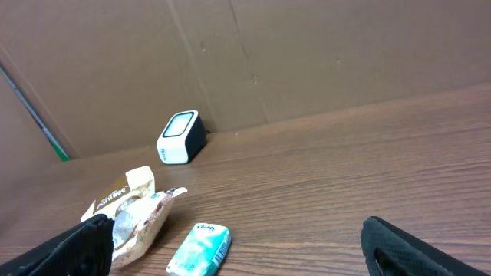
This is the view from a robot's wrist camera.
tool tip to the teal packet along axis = 132 millimeters
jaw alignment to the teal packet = left: 55 millimeters / down: 181 millimeters
